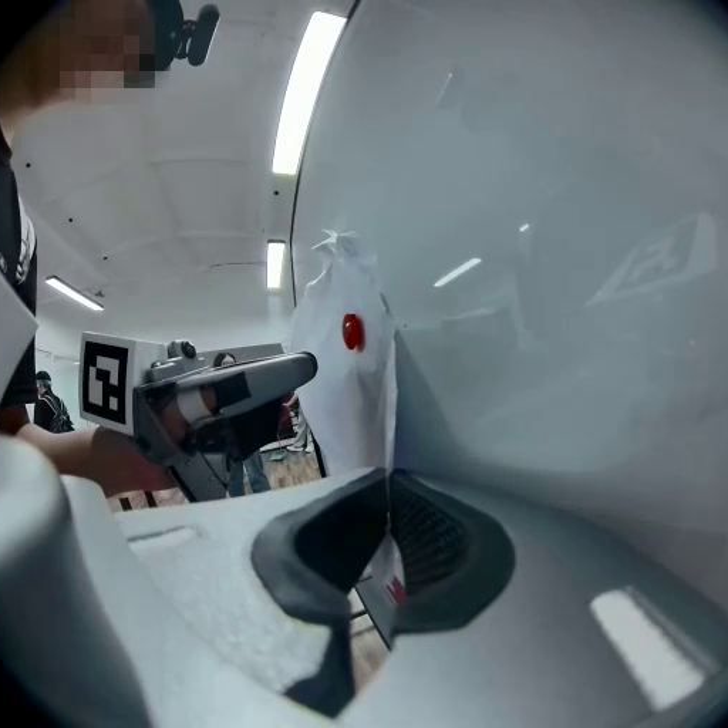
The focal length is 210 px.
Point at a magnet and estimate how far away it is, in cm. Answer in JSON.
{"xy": [350, 332], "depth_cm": 16.7}
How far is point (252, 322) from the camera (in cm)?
379.7
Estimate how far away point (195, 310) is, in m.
3.218
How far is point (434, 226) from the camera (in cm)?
8.0
